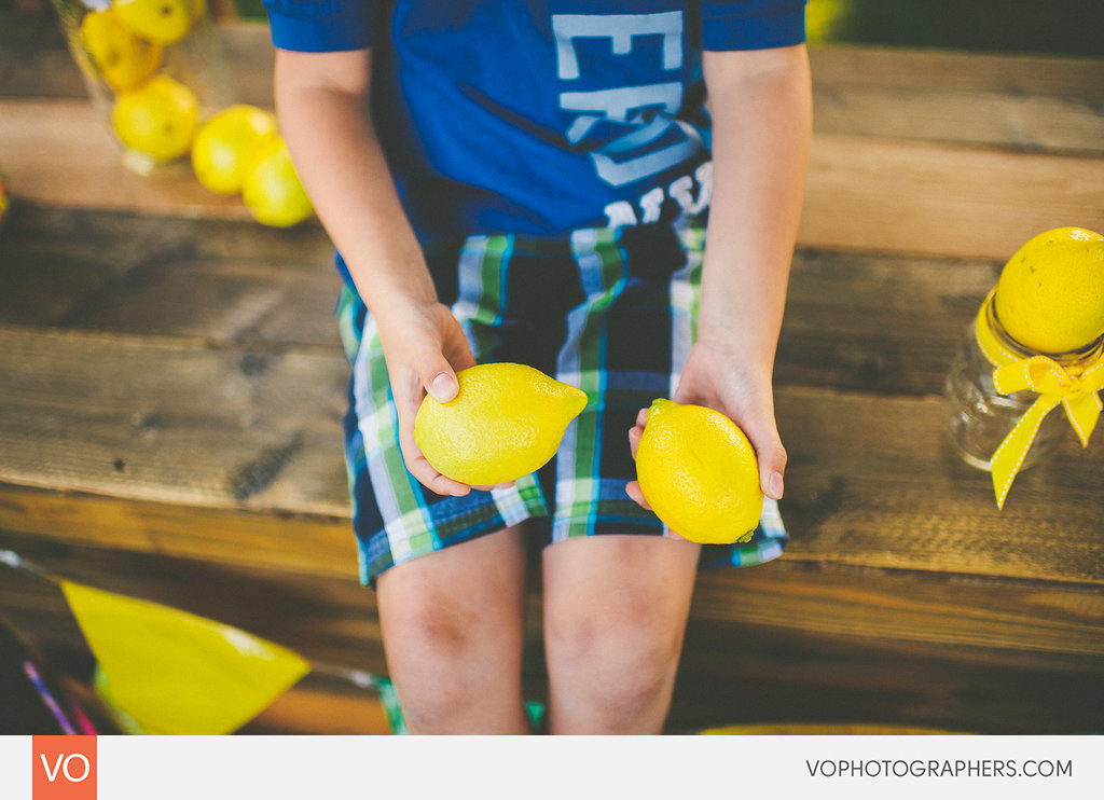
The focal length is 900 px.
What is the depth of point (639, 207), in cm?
55.2
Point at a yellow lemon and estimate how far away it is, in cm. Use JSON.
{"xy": [496, 423], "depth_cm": 43.3}
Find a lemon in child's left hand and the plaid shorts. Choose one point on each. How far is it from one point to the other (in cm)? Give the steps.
Lemon in child's left hand: pixel (699, 473), depth ≈ 43.0 cm
Plaid shorts: pixel (567, 338), depth ≈ 54.8 cm
Difference across the image ≈ 9.5 cm
Depth difference = 54.8 - 43.0 = 11.8 cm
Straight-line distance = sqrt(difference across the image^2 + depth difference^2) = sqrt(9.5^2 + 11.8^2) = 15.1 cm
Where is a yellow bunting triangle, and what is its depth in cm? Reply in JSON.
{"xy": [178, 664], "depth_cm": 63.8}
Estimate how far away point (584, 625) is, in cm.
48.9
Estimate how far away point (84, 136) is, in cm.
84.5
